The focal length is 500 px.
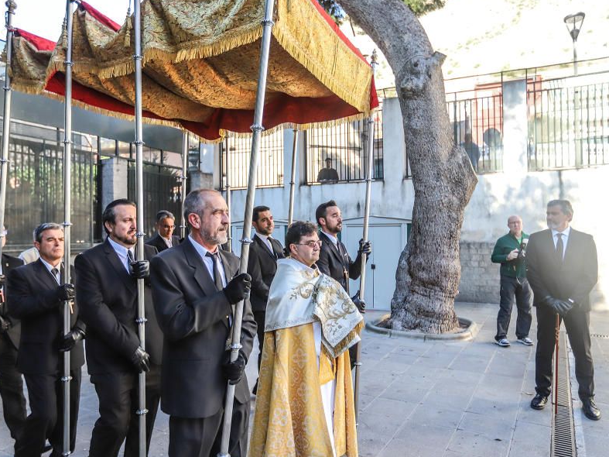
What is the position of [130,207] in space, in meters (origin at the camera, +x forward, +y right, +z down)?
(3.22, -1.14, -0.13)

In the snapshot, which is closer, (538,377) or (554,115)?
(538,377)

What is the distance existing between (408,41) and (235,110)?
443 centimetres

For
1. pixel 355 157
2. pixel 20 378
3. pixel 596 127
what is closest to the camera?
pixel 20 378

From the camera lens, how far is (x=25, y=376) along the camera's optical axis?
3342 millimetres

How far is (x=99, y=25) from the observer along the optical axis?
382cm

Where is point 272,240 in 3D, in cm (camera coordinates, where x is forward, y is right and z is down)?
(559, -36, 14)

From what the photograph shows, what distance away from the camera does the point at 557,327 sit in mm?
4872

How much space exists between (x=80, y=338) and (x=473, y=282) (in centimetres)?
1036

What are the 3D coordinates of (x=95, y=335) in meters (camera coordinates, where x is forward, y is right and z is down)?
(2.99, -1.28, 0.66)

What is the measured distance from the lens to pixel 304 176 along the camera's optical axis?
45.2 feet

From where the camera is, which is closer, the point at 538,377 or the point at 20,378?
the point at 20,378

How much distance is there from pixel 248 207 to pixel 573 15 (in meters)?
12.9

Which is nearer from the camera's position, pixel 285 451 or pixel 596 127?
pixel 285 451

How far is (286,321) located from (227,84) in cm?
242

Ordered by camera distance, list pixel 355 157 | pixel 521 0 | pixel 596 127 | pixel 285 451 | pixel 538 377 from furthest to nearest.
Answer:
1. pixel 521 0
2. pixel 355 157
3. pixel 596 127
4. pixel 538 377
5. pixel 285 451

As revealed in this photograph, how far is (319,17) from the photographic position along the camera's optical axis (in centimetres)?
360

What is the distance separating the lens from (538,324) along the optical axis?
5.04 metres

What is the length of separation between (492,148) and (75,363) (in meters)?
11.3

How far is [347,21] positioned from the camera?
15.8m

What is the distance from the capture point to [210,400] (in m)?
2.45

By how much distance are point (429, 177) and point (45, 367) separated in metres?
6.74

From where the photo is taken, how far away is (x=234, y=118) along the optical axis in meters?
5.54
